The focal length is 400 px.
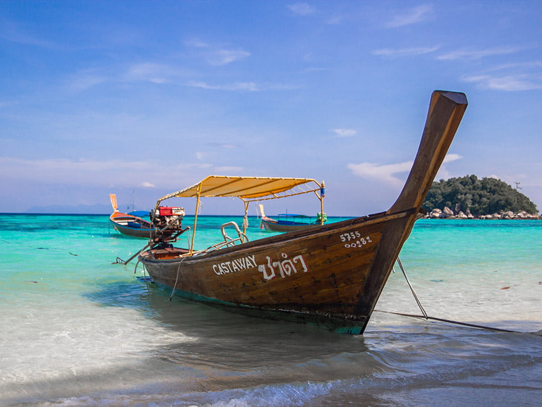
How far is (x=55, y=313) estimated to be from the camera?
637 cm

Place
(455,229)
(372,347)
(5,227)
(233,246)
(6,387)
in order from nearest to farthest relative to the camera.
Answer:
(6,387) < (372,347) < (233,246) < (5,227) < (455,229)

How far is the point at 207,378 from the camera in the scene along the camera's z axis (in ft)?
12.1

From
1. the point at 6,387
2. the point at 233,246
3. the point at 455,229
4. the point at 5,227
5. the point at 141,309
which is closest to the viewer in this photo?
the point at 6,387

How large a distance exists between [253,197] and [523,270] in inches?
325

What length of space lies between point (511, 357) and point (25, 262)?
43.3ft

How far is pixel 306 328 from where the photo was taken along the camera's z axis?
5.24m

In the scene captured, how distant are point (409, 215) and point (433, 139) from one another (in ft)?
2.60

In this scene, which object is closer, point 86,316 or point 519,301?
point 86,316

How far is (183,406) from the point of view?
311 cm

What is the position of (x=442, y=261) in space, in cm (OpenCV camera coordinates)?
(611, 206, 1432)

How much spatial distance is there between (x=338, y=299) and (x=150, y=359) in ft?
7.33

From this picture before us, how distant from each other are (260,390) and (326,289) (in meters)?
1.69

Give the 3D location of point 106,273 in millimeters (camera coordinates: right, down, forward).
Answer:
(-4609, 1967, 11100)

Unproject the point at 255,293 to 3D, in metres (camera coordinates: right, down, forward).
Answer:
(-0.21, 1.20, 5.34)

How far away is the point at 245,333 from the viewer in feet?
17.3

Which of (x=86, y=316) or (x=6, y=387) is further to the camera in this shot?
(x=86, y=316)

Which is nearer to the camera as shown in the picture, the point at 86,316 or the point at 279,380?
the point at 279,380

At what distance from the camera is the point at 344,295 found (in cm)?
472

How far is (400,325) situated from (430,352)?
1.23 m

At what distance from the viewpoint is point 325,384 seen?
3572mm

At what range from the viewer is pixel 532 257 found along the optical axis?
49.1ft

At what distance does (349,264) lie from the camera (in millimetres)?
4517
